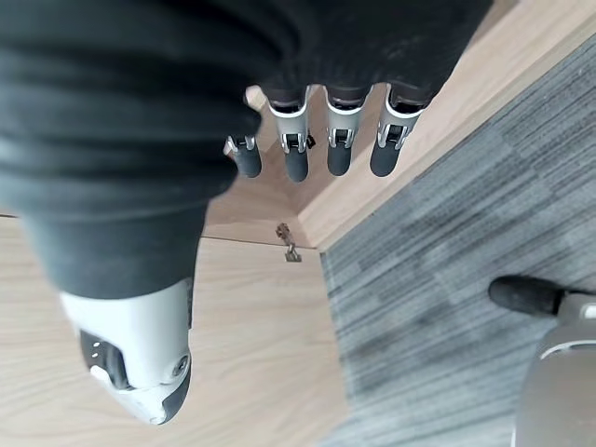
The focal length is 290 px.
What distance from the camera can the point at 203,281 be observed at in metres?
0.502

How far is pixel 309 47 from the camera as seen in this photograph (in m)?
0.063

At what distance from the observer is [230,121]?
5.9 cm

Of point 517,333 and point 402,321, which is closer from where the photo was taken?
point 517,333

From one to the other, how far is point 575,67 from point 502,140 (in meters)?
0.161

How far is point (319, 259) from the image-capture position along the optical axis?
78.9 cm

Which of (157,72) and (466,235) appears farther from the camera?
(466,235)

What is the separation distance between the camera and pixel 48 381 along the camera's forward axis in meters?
0.318

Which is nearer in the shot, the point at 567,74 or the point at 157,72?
the point at 157,72

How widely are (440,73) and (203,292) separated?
1.548 ft

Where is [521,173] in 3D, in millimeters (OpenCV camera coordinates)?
(450, -123, 549)

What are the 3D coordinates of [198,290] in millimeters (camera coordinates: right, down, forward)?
(-143, 87, 490)

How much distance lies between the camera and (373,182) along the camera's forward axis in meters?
0.684

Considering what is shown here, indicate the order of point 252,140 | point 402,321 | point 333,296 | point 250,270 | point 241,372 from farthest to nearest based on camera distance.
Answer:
point 333,296, point 402,321, point 250,270, point 241,372, point 252,140

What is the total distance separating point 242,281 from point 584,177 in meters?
0.628

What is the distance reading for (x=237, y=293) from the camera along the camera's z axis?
1.790 ft

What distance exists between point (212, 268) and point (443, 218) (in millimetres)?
495

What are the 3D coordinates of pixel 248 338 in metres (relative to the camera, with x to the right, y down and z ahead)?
(-0.065, 0.183, 0.532)

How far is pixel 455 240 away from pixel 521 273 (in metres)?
0.123

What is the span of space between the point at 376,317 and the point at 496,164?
41.2 cm

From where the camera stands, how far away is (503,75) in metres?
0.527

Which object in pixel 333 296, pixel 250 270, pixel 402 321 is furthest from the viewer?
pixel 333 296

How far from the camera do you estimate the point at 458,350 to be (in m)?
0.590
